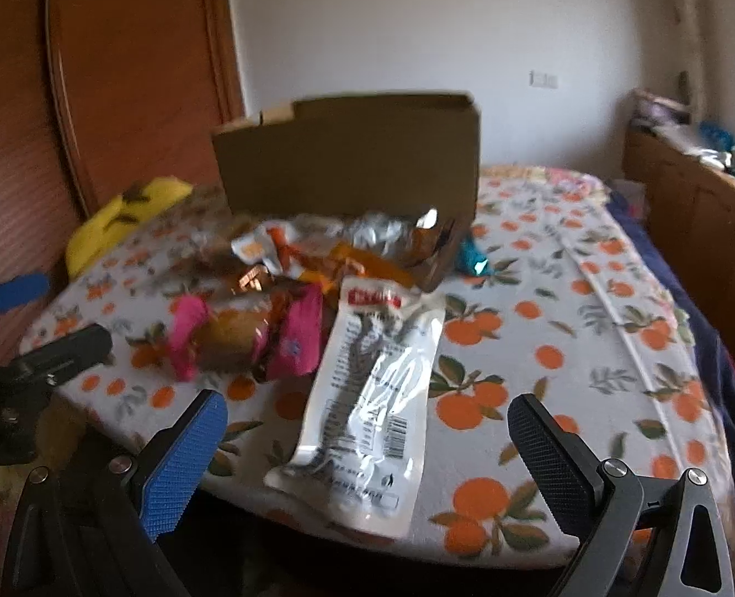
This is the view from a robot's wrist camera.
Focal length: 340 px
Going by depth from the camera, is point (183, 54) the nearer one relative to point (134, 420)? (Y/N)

N

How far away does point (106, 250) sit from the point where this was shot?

Its depth is about 551mm.

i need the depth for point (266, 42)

Close to 1701mm.

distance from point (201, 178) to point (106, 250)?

Close to 607mm.

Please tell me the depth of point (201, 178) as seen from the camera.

I'd estimate 1059mm.

